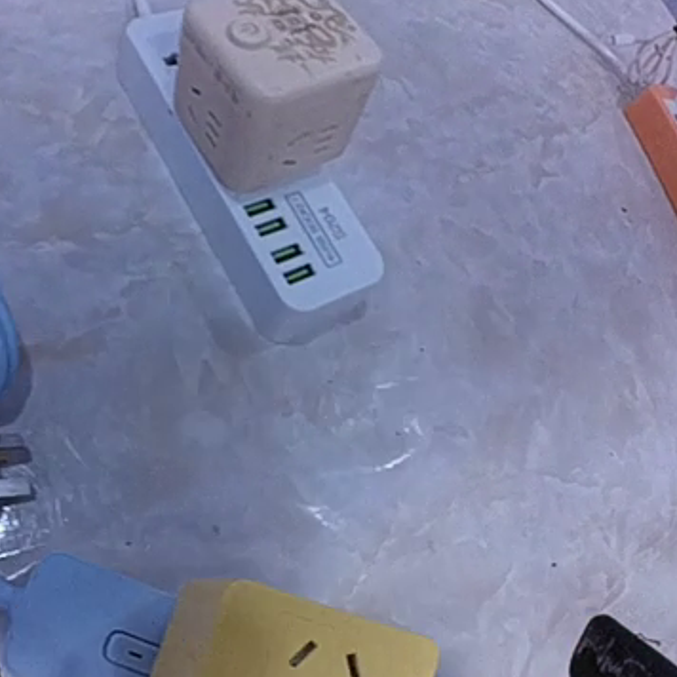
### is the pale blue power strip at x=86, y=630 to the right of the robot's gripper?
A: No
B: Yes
A

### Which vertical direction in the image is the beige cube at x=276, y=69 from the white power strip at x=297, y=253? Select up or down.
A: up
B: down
A

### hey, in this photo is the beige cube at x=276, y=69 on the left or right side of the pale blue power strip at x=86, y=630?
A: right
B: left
A

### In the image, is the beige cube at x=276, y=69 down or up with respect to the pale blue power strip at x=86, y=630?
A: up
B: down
A

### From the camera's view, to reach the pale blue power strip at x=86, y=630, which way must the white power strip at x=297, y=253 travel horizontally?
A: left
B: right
A

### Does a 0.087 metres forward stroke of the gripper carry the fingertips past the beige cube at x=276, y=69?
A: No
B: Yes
A

